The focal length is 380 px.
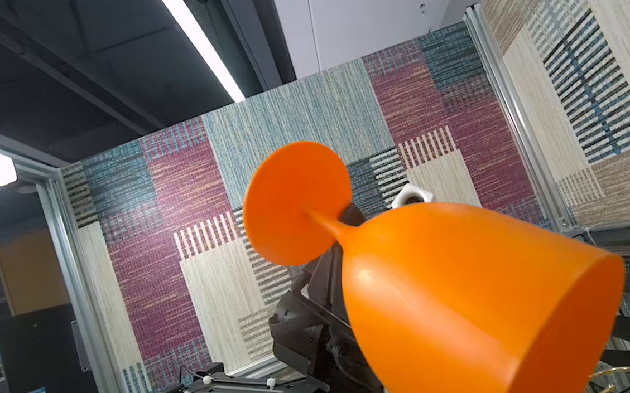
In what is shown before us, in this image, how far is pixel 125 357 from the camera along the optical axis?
84.4 centimetres

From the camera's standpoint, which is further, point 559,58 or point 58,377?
point 58,377

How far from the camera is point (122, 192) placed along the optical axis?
35.61 inches

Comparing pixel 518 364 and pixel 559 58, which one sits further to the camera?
pixel 559 58

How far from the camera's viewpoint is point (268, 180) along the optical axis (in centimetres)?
22.5

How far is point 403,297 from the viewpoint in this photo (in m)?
0.117

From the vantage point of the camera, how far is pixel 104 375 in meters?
0.812

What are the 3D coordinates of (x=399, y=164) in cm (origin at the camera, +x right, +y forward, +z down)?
(20.0, 86.2, -6.9)

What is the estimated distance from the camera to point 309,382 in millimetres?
374

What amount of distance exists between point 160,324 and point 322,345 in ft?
1.964

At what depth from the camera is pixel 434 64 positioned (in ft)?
2.940

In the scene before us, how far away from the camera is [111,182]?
911 millimetres

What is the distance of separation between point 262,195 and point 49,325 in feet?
3.008

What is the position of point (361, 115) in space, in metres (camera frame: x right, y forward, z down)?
(0.114, 0.888, -0.174)

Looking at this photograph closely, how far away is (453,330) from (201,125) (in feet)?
2.897

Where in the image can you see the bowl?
(452, 313)

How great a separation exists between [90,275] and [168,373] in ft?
0.849

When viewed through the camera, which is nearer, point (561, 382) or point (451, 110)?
point (561, 382)
